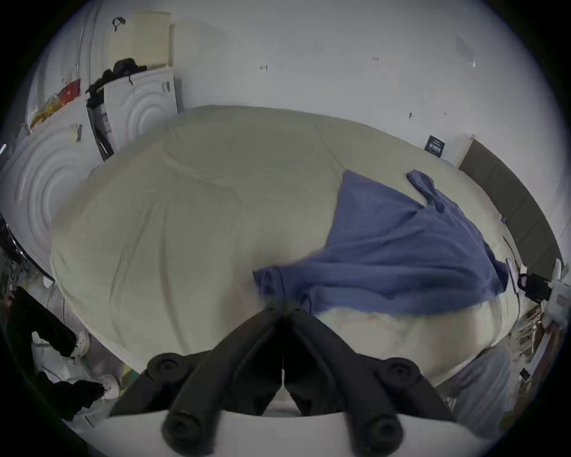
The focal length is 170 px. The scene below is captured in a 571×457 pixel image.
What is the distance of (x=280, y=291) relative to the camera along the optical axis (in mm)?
175

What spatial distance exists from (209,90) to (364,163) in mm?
1154

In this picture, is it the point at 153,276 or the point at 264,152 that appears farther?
the point at 264,152

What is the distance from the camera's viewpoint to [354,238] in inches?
9.52

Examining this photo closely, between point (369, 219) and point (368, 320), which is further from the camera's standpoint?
point (369, 219)

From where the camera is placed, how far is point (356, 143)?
0.528 metres

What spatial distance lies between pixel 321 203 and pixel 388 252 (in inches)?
5.42

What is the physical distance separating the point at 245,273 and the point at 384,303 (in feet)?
0.583

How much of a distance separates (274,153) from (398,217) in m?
0.316

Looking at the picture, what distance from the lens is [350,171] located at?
366 mm

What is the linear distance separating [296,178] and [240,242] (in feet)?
0.582

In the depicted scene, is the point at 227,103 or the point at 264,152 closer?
the point at 264,152

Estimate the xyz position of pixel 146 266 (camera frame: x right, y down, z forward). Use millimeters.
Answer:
(-191, 51, 177)

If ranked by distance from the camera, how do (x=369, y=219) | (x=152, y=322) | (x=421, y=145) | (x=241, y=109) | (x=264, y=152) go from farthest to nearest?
(x=421, y=145), (x=241, y=109), (x=264, y=152), (x=369, y=219), (x=152, y=322)

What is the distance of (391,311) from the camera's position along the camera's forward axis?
0.172 metres

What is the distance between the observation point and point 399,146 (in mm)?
657

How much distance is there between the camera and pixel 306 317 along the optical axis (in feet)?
0.277

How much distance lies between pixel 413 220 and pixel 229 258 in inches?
13.50

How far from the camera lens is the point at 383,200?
1.011ft

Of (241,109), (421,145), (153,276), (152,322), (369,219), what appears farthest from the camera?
(421,145)

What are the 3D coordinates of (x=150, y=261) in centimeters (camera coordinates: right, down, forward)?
(-18.8, 4.5, 18.2)

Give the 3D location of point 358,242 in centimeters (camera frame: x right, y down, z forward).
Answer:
(10.7, 2.0, 23.4)

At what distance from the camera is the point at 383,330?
160 millimetres
